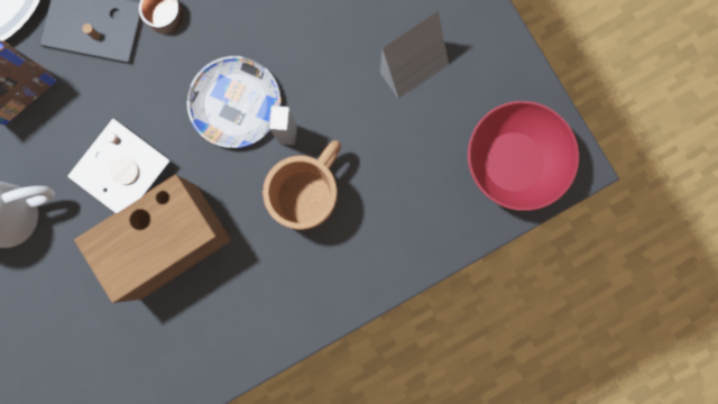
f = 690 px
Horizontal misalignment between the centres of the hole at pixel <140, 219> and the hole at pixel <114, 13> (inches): 9.3 in
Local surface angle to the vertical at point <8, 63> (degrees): 0°
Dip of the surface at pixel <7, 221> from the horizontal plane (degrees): 90°
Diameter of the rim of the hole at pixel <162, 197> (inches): 0.5 in
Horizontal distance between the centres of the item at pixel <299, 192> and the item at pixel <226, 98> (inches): 4.9 in
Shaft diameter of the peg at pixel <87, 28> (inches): 0.4 in
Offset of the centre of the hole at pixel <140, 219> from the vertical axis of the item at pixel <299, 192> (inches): 5.9 in
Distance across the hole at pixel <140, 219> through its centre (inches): 0.8 in
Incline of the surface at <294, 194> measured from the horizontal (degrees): 0°
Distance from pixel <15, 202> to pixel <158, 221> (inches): 6.2 in
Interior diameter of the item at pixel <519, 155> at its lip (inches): 4.2 in
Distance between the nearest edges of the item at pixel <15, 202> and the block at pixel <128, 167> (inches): 0.9 in
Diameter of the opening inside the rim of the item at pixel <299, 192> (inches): 2.4 in
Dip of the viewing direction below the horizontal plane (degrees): 84°
